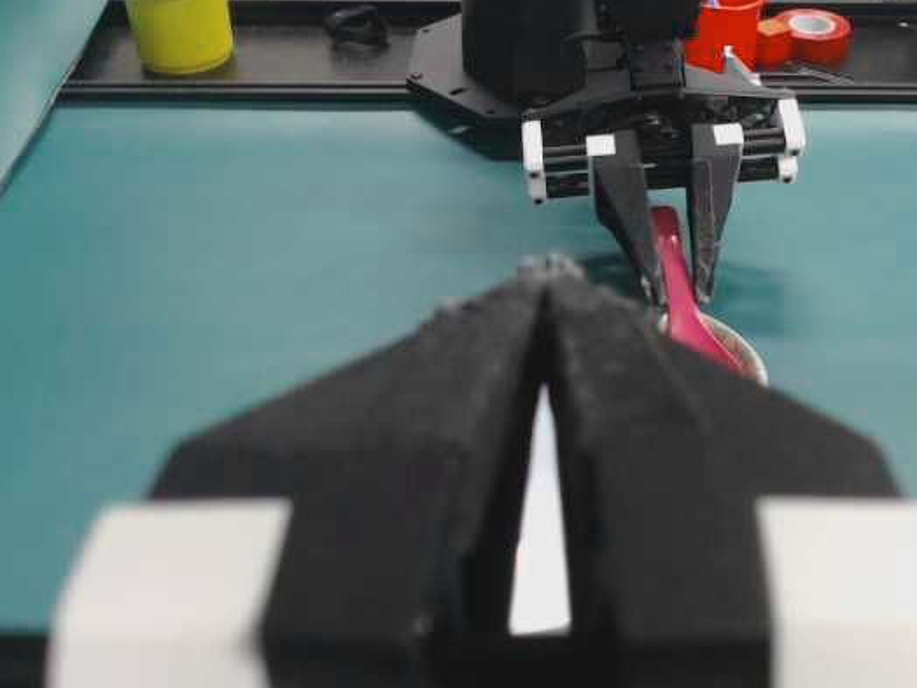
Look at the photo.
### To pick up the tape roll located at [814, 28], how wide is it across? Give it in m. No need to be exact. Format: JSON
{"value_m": 0.05}

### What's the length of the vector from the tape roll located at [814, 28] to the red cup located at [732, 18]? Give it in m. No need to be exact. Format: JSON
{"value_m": 0.10}

